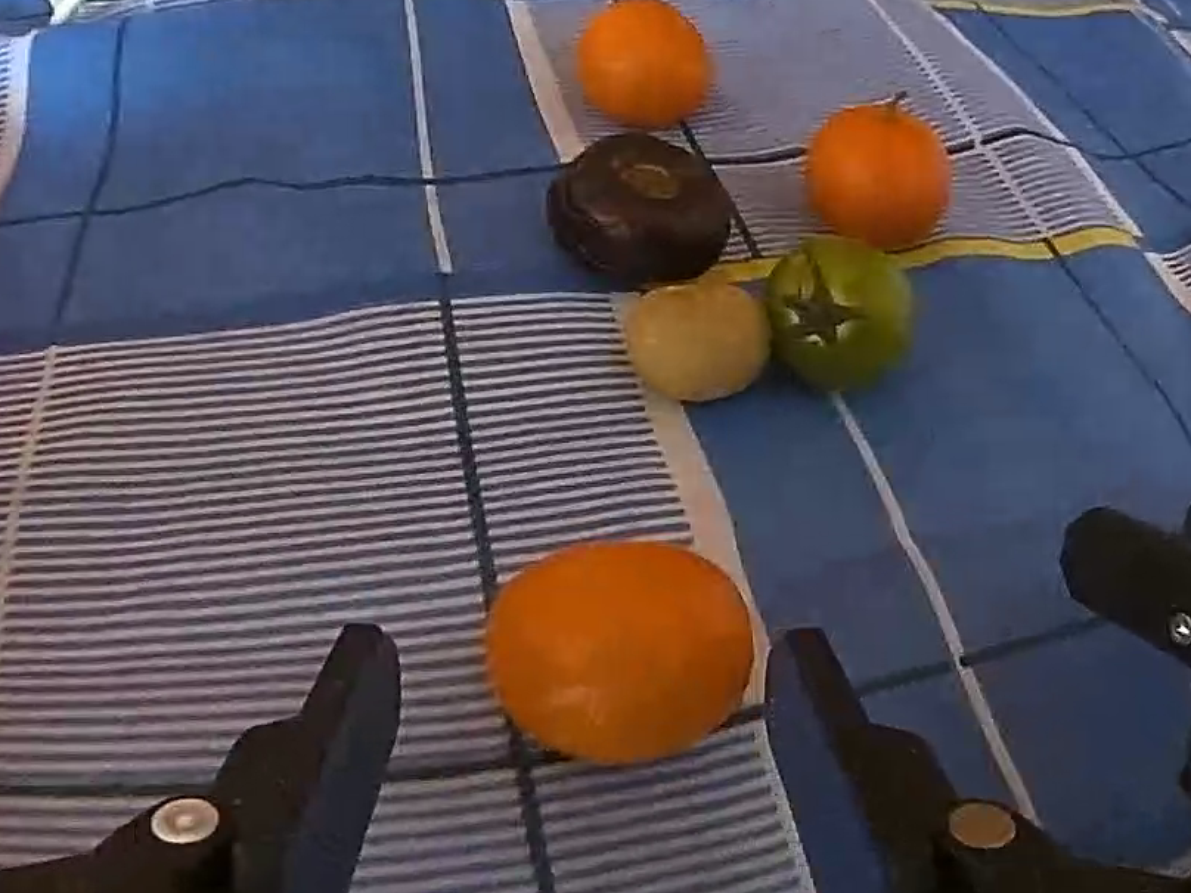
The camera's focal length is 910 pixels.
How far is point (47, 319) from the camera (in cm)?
18.4
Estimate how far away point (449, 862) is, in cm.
11.9
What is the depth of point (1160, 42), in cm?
32.6
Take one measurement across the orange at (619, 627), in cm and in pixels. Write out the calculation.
Physical size ≈ 3.2 cm
Edge pixels: (619, 542), (619, 763)
Size in the image = 763 - 542 = 221 px
